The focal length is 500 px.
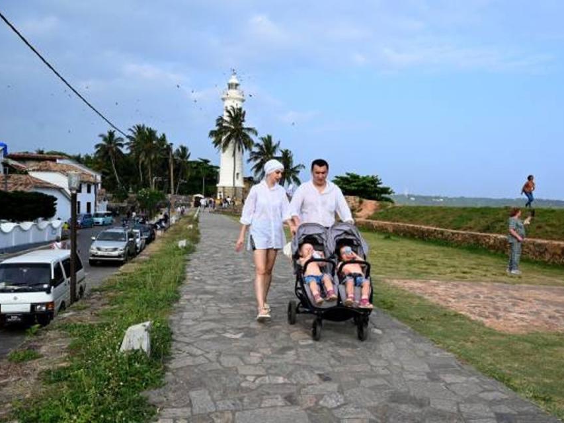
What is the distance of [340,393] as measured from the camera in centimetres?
421

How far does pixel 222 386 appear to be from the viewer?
14.1 ft

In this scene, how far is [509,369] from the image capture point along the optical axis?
5.07m

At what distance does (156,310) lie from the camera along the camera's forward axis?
7.00m

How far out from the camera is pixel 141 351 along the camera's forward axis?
4735 mm

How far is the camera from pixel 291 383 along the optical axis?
439 cm

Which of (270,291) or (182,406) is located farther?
(270,291)

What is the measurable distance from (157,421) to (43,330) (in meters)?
3.67

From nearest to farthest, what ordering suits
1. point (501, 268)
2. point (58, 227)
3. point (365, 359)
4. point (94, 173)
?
point (365, 359)
point (501, 268)
point (58, 227)
point (94, 173)

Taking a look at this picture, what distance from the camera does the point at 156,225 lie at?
135 feet

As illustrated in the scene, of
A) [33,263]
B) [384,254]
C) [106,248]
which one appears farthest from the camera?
[106,248]

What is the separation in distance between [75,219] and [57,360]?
654 centimetres

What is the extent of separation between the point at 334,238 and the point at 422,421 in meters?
2.71

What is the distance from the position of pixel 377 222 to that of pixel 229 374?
2507 centimetres

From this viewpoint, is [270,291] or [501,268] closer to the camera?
[270,291]

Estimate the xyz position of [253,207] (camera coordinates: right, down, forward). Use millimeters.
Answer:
(-355, -53, 6329)

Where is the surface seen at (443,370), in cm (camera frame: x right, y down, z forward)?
(158, 155, 489)

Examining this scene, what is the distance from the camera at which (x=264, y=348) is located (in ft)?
17.5

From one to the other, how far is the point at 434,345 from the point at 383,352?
78 centimetres

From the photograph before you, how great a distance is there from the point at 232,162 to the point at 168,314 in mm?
63267

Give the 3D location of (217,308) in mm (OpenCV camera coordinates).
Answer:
(-927, 1402, 7325)

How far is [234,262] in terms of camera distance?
13176 millimetres

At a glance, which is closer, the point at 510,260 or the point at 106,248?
the point at 510,260
